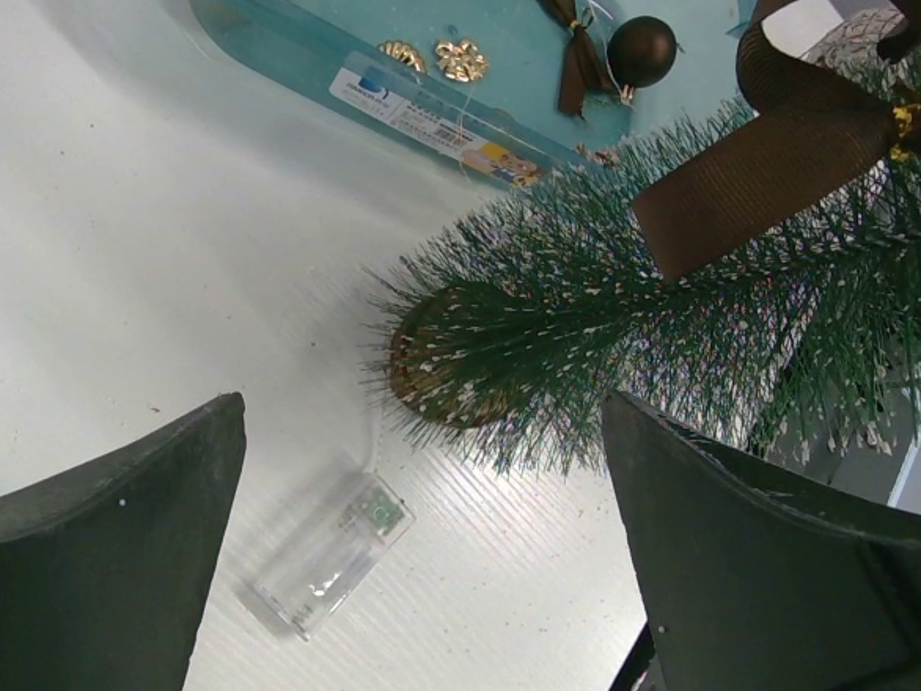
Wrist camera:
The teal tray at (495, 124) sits 7.6 inches from the gripper's fingertips.
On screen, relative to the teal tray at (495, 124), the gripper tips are lower.
